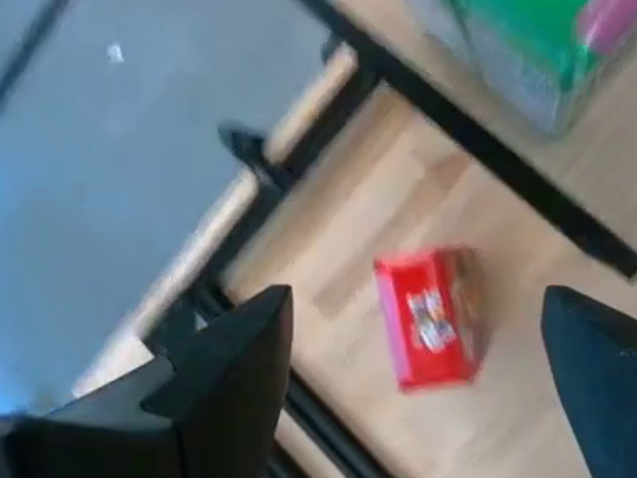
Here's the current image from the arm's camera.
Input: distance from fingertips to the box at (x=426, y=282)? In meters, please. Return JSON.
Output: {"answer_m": 0.18}
